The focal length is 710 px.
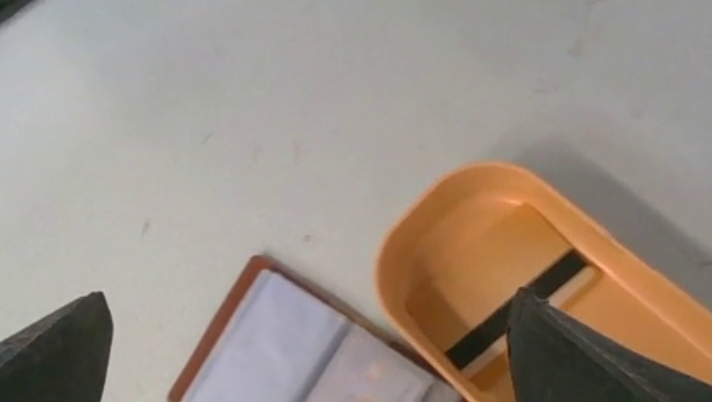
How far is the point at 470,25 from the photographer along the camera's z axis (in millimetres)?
441

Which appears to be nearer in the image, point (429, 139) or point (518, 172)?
point (518, 172)

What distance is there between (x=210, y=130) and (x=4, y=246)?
0.176 metres

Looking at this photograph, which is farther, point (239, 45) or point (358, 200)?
point (239, 45)

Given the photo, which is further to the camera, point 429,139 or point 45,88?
point 45,88

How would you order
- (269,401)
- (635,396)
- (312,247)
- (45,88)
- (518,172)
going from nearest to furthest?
(635,396) < (518,172) < (269,401) < (312,247) < (45,88)

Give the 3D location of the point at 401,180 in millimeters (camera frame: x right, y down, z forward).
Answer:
(26, -12, 421)

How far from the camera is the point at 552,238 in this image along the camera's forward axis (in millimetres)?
382

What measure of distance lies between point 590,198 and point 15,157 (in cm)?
40.5

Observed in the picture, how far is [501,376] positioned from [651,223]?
0.110 metres

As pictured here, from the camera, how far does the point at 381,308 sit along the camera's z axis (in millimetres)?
362

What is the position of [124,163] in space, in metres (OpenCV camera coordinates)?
(-0.161, -0.026, 0.487)

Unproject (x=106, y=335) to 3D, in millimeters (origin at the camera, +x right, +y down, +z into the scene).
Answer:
(-51, 28, 142)

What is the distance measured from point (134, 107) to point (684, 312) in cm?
37.0

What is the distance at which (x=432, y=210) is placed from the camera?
384mm

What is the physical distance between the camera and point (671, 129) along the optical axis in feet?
1.265

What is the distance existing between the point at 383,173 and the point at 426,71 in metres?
0.069

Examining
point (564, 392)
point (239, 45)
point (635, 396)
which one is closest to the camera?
point (635, 396)

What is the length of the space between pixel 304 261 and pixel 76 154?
0.200 m

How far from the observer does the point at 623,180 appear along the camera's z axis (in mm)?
384

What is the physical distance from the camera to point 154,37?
51.5 centimetres

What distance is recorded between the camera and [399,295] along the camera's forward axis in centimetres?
38.7

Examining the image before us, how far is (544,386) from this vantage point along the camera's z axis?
0.127m
